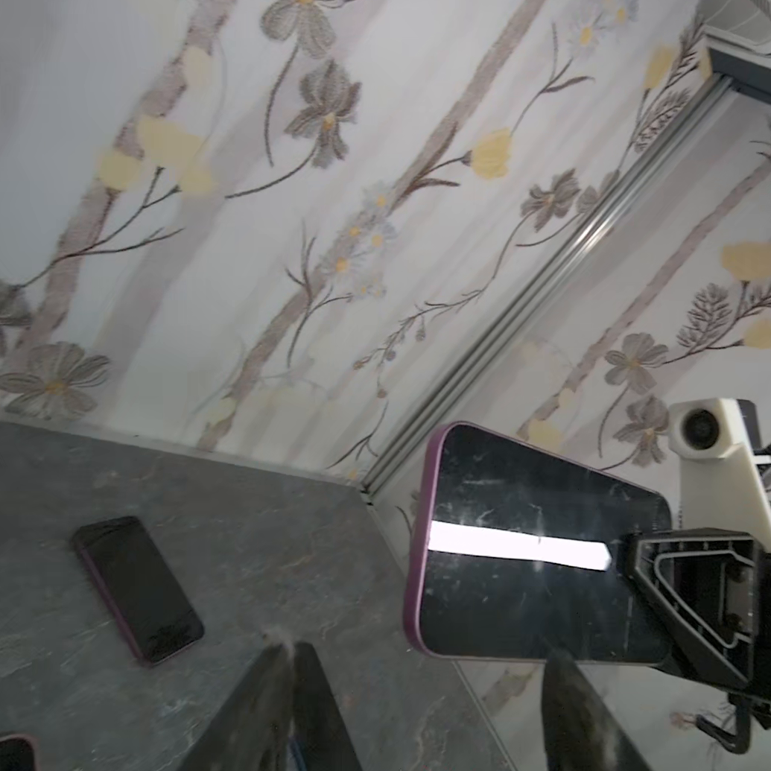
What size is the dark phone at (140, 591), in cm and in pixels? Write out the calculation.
Real span ≈ 14.2 cm
Endpoints: (100, 522), (176, 651)
Apparent span = √((176 - 100)² + (651 - 522)²) = 150 px
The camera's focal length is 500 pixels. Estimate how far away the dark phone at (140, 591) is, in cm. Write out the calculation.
Depth = focal length × real span / apparent span = 500 × 14.2 / 150 = 47.3 cm
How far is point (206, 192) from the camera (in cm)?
54.6
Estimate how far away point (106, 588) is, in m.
0.456
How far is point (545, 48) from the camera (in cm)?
66.6
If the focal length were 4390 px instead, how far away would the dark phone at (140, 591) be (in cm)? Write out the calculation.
Depth = focal length × real span / apparent span = 4390 × 14.2 / 150 = 415.6 cm
